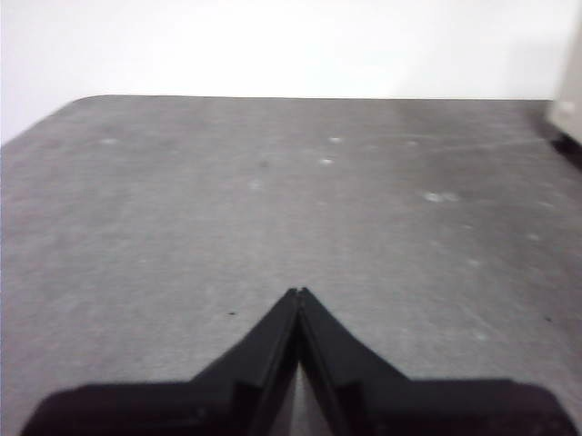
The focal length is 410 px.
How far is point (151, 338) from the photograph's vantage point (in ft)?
0.909

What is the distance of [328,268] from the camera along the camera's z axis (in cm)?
33.7

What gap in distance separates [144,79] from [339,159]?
0.401m

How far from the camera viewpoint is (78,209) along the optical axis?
1.350ft

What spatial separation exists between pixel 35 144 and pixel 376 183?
17.53 inches

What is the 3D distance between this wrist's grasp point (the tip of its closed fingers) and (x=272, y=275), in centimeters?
20.8

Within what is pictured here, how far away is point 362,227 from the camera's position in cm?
38.6

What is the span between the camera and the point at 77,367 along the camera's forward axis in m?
0.258

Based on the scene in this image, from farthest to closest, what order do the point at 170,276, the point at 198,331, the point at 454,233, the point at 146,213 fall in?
the point at 146,213 > the point at 454,233 > the point at 170,276 > the point at 198,331

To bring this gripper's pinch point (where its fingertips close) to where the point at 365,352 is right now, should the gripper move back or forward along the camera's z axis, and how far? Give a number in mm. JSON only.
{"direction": "back", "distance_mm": 34}

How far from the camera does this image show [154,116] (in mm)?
642

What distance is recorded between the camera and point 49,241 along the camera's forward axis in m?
0.367

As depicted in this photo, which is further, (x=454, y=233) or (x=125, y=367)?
(x=454, y=233)

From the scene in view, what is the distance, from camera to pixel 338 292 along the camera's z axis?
314 millimetres

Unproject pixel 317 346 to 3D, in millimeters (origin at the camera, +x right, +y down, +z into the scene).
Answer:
(4, 29, 92)

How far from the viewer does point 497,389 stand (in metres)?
0.055

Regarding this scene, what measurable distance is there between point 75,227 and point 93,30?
17.02 inches

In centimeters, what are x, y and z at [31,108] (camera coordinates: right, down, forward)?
(-47.0, -19.5, 73.2)

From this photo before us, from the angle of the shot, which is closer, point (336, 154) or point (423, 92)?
point (336, 154)

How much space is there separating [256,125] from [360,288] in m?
0.363

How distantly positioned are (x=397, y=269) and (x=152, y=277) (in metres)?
0.197

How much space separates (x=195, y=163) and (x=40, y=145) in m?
0.221

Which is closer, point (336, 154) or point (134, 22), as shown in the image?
point (336, 154)

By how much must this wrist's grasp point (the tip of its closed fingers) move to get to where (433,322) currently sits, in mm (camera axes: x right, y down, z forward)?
(94, 43, 166)

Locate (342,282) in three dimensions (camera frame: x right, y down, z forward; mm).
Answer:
(35, 50, 323)

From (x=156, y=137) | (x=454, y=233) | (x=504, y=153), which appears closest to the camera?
(x=454, y=233)

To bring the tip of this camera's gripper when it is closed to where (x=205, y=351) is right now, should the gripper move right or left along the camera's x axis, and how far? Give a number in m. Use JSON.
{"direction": "left", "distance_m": 0.060}
